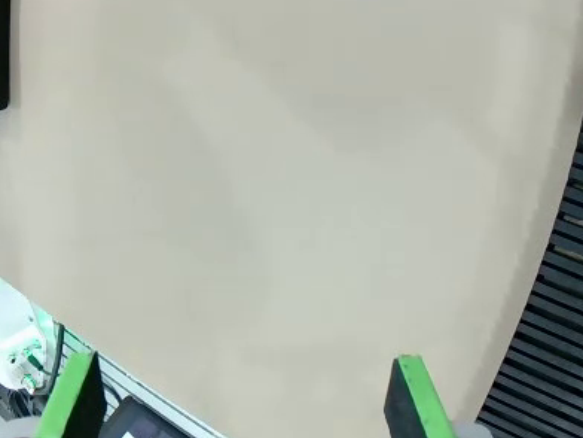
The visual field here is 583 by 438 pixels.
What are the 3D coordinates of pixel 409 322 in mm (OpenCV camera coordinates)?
(70, 60, 304)

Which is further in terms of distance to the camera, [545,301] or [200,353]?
[200,353]

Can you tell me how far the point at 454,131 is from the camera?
263 mm

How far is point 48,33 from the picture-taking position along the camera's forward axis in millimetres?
435

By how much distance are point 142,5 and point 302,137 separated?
16.7cm

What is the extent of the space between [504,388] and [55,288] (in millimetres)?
459

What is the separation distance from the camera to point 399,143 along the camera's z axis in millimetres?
281

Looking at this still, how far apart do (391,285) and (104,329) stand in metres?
0.311

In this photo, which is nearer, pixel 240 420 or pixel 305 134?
pixel 305 134

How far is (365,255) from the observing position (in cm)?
31.0

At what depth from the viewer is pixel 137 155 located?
40.1cm

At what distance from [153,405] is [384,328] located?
51.9 cm

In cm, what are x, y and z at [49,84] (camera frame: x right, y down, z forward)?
(-22.4, -12.7, 45.0)

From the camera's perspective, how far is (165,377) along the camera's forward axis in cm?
45.1

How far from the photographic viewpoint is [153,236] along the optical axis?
0.413 m

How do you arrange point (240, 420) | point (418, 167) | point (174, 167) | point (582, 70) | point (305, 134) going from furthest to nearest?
point (240, 420)
point (174, 167)
point (305, 134)
point (418, 167)
point (582, 70)

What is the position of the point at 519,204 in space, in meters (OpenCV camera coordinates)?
(0.116, -0.007, 0.252)

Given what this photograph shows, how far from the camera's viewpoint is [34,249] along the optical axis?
1.764 ft

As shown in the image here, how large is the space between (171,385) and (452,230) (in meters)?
0.296

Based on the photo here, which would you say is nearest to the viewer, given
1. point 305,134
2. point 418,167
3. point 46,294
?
point 418,167

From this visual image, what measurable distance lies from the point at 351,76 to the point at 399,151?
4.9 cm

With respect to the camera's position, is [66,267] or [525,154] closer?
[525,154]

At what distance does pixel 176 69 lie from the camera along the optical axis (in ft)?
1.171
